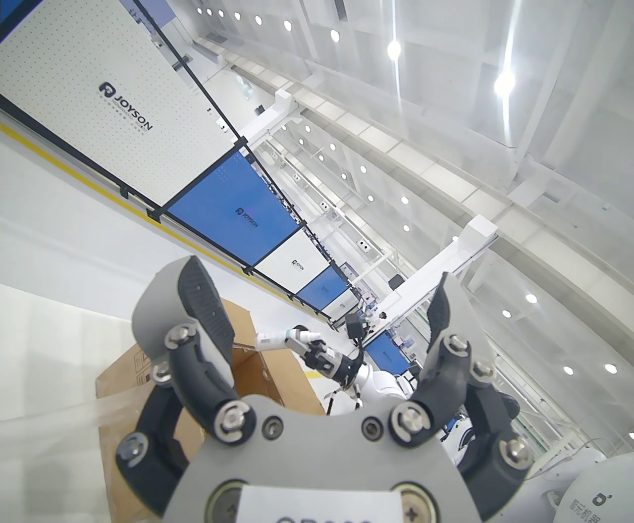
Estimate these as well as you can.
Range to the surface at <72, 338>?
0.40 m.
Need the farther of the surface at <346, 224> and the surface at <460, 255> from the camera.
The surface at <346, 224>.
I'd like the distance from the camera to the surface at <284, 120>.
11.41 m.
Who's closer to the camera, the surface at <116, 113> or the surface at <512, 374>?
The surface at <116, 113>.
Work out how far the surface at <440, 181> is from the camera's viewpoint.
8.18 m.
